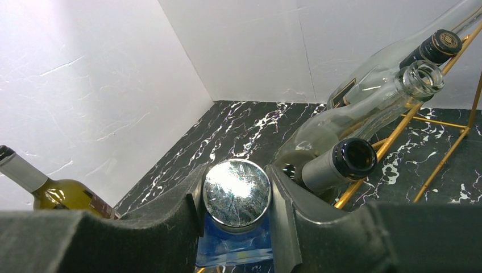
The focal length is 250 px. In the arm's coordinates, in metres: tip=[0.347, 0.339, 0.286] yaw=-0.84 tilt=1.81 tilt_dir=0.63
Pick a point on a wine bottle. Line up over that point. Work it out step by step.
Wine bottle: at (64, 194)
Spot straight below the gripper: below the picture
Error right in the picture ≈ -0.298 m
Error up in the picture ≈ 0.141 m
Picture right, in the arm's axes = (cos(yaw), sin(yaw)) = (cos(-0.84), sin(-0.84)) = (0.667, -0.745)
Picture up, in the arm's axes = (-sin(yaw), cos(yaw)) = (0.745, 0.667)
Move = error right · picture right + error up · picture up = -0.298 · (0.667, -0.745) + 0.141 · (0.745, 0.667) = (-0.094, 0.316) m
Target = tip + move = (0.347, 0.339) + (-0.094, 0.316) = (0.253, 0.655) m
Length of the move = √((-0.094)² + 0.316²) = 0.330 m
Lined up before moving (within 0.02 m)? 0.330 ≥ 0.02, so no
